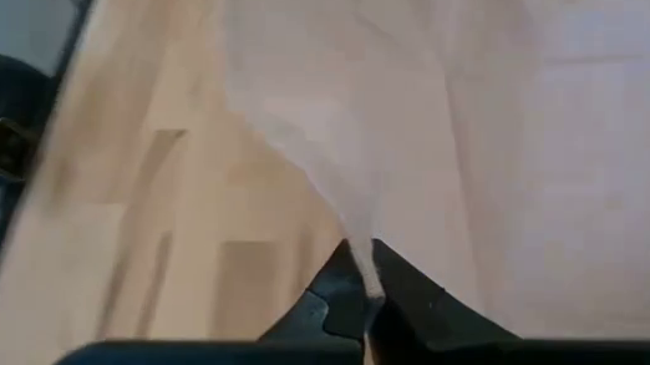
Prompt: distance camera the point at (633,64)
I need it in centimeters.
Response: 35.1 cm

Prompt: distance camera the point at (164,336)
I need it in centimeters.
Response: 28.8 cm

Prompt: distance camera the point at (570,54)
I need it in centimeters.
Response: 35.9 cm

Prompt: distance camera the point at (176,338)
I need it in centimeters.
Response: 28.7 cm

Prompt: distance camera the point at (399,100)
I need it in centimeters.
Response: 35.3 cm

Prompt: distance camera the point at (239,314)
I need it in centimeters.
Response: 29.1 cm

